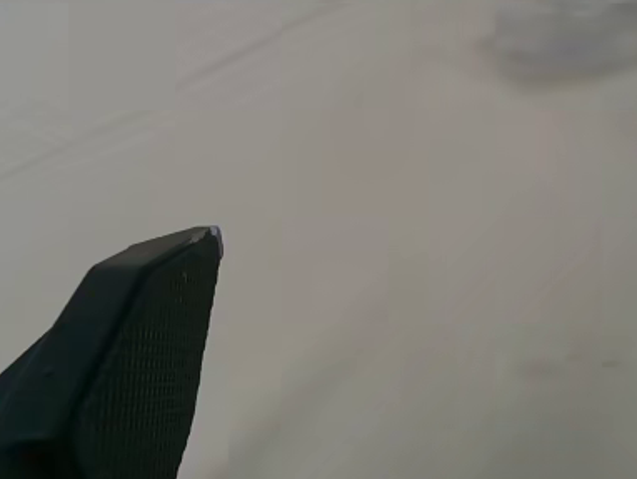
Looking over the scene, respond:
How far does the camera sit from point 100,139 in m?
0.310

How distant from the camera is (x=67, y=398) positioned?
0.063 m

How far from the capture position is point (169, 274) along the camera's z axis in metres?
0.083

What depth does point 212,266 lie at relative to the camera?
101 mm

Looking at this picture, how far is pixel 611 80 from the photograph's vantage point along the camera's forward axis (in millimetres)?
297

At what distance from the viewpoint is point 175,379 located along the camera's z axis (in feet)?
0.275
